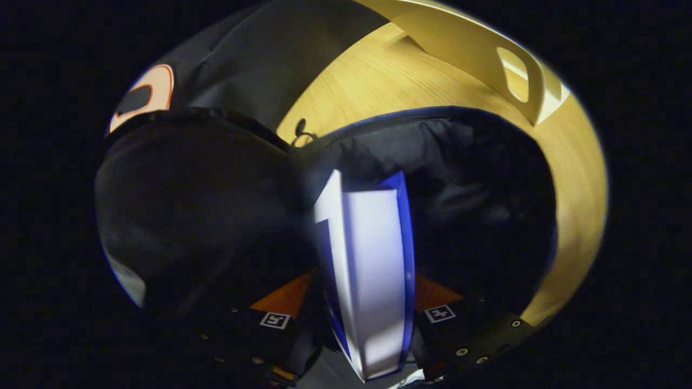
Q: Can you measure the point at [334, 102] to the point at [244, 103]? I need it in inches. Format: JSON
A: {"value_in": 10.5}
Q: What is the Euclidean distance between the point at [377, 79] and the point at [404, 88]? I need it in inches. Format: JSON
A: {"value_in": 2.7}
Q: farther from camera: the point at [353, 82] than the point at [244, 103]? Format: JSON
A: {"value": false}
